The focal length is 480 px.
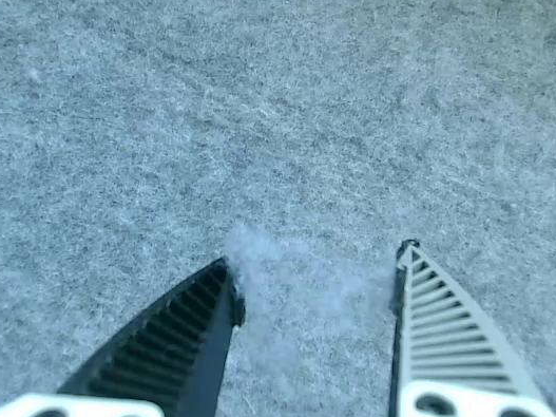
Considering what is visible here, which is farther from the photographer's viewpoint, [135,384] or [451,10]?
[451,10]

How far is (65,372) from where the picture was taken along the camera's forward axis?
159mm

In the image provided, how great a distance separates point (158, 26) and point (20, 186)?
8.1 cm

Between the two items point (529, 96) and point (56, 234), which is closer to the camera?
point (56, 234)

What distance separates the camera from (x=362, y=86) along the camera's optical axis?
0.623 feet

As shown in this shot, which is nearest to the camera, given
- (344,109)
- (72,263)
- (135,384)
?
(135,384)

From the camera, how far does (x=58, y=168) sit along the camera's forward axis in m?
0.175

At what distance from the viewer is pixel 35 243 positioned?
16.8 centimetres

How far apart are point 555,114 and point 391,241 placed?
8.8cm

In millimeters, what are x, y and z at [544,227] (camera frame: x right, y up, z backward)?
(101, -7, -183)

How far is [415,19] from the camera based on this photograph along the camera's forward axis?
0.651 feet

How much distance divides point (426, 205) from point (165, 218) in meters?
0.098

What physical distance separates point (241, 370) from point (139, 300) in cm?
4.2

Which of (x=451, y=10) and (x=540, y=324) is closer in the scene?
(x=540, y=324)

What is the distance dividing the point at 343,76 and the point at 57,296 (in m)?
0.134

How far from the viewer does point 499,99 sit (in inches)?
7.60

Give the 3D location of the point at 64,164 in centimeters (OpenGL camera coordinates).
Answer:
(-7.9, 1.6, -17.5)

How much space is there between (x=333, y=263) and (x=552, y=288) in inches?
3.19

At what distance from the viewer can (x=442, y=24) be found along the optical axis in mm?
199

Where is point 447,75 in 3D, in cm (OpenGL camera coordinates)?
(6.9, 5.4, -19.4)

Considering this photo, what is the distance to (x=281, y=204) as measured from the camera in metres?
0.177

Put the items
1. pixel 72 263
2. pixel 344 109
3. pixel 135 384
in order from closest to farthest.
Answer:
pixel 135 384 → pixel 72 263 → pixel 344 109

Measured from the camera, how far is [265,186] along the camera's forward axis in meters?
0.178
